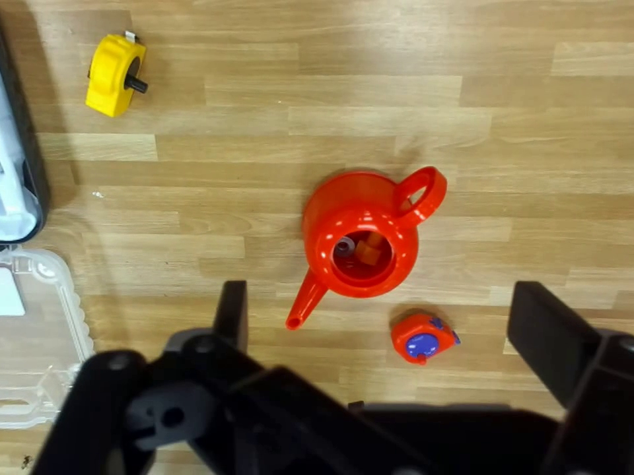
(1) How much distance lies between the spot at pixel column 114, row 435 and the spot at pixel column 530, row 295, point to point? (in cm)
Solution: 12.2
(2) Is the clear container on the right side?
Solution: No, the clear container is on the left side.
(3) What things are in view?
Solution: Red teapot-like pot, yellow item, red and blue item, clear plastic container, black-edged tray, gripper
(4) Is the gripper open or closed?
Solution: The gripper is open, with its jaws spread wide apart.
